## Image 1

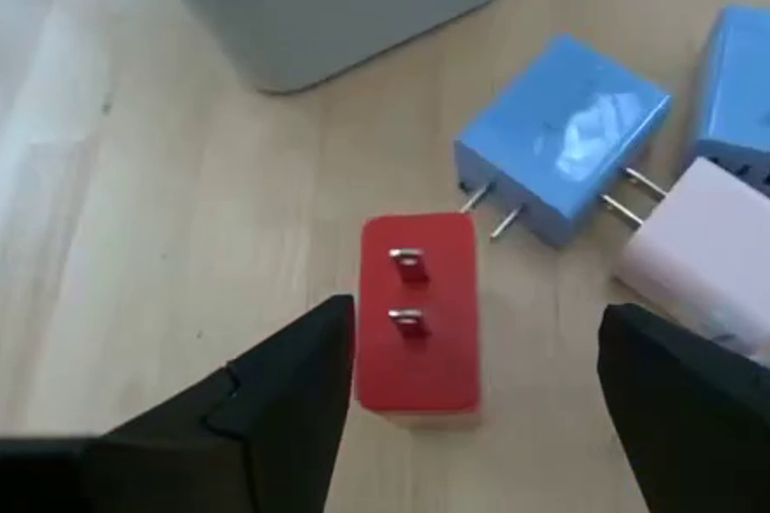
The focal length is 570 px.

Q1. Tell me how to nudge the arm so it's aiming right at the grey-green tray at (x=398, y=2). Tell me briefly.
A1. About 2.2 centimetres to the left and 5.9 centimetres up.

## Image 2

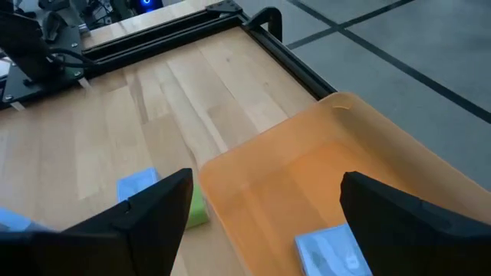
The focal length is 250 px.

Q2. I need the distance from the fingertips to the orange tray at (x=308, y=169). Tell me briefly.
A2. About 19.3 centimetres straight-line.

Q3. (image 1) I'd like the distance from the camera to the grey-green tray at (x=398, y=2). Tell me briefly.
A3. Somewhere near 20.6 centimetres.

